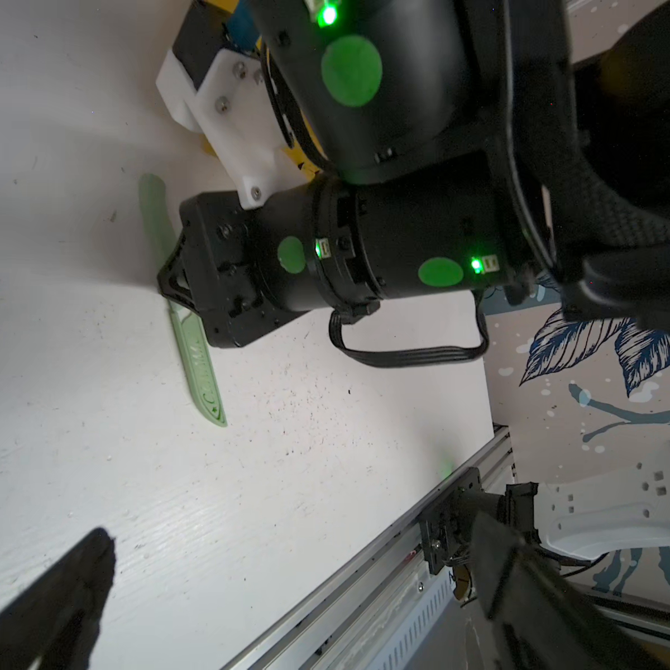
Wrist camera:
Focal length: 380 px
left or right for the knife near [202, 372]

Going by the photo, left.

how far in front of the tool tip is the knife near [202, 372], along the approach

About 0.166 m, forward only.

